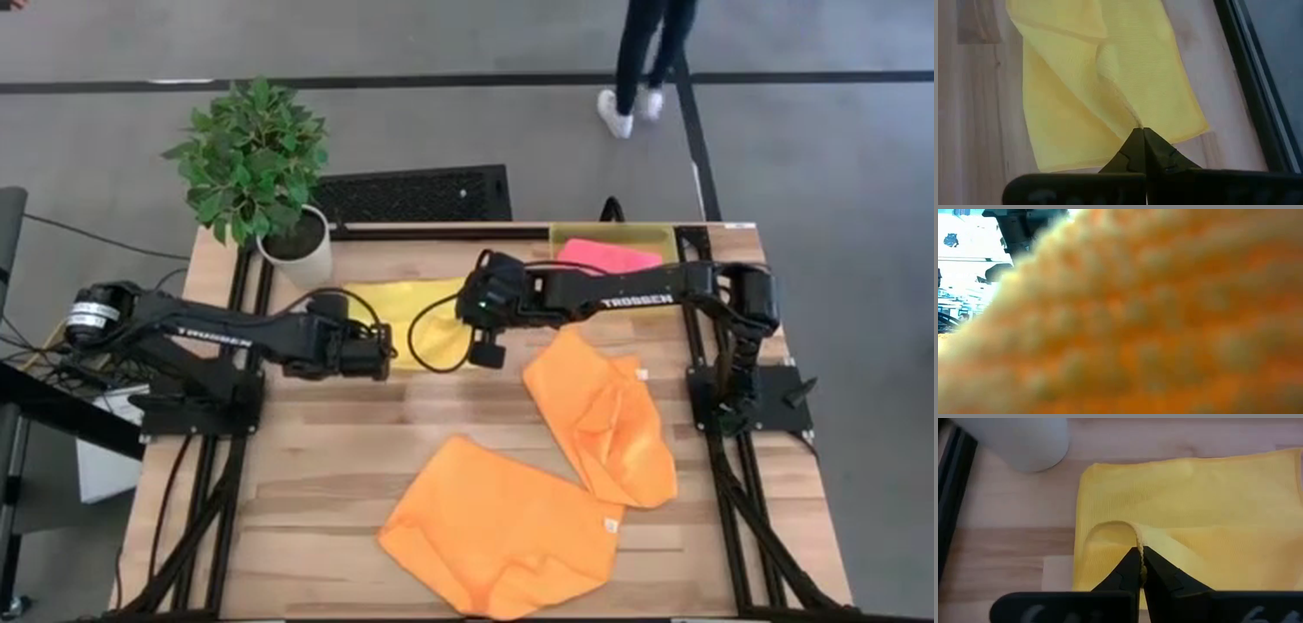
Is it more than 100 mm from the camera to the spot at (1222,126)? Write 1 for yes and 0 for no. -> 1
Could you estimate how far the spot at (1223,98) is from the camera? No need to be exact. -> roughly 267 mm
Judging by depth only, is the spot at (1240,51) nearer to the viewer than the spot at (1066,10)? Write 1 for yes and 0 for no. -> 0
How far away from the viewer does the spot at (1067,101) sit? No need to be exact. -> roughly 199 mm
How much distance separates the camera from the spot at (1073,43)? No need to be exact. -> roughly 209 mm
What's the z-distance of the spot at (1028,51) from the camera? No need to be exact. -> roughly 204 mm
